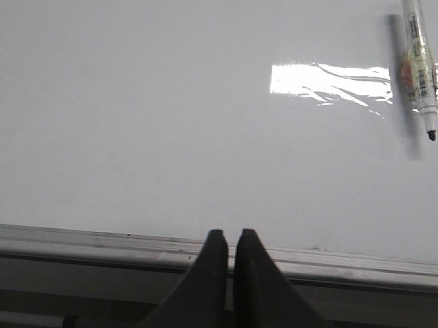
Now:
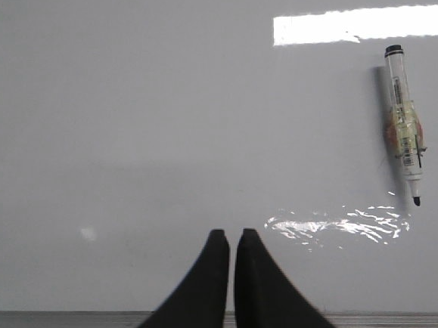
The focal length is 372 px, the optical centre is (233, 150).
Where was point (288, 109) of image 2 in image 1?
[299, 44]
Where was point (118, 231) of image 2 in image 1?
[103, 147]
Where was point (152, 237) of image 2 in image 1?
[141, 156]
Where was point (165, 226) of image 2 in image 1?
[156, 146]
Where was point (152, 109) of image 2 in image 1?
[158, 31]
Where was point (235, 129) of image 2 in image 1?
[243, 58]
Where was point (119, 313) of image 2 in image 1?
[92, 234]
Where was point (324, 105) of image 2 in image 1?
[336, 43]
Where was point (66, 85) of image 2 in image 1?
[72, 0]
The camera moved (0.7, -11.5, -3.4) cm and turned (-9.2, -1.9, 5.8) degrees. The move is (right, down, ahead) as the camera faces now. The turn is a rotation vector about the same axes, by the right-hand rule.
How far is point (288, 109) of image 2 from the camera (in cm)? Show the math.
In image 1: (299, 44)
Lens distortion: small
Without the rotation = (299, 44) rotated by (9.2, 1.9, -5.8) degrees = (301, -33)
Shift in y = -33 - 109 = -142 px
Pixels from centre = -33 - 150 = -183 px
Depth = (focal length * move down - pixels from centre * move ahead) / shift = (372 * (-11.5) - (-183) * (-3.4)) / (-142) = (-4278 - 622.2) / (-142) = -4900.2 / (-142) = 34.5 cm
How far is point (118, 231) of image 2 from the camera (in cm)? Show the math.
In image 1: (103, 147)
Lens distortion: small
Without the rotation = (103, 147) rotated by (9.2, 1.9, -5.8) degrees = (113, 100)
Shift in y = 100 - 231 = -131 px
Pixels from centre = 100 - 150 = -50 px
Depth = (focal length * move down - pixels from centre * move ahead) / shift = (372 * (-11.5) - (-50) * (-3.4)) / (-131) = (-4278 - 170) / (-131) = -4448 / (-131) = 34.0 cm
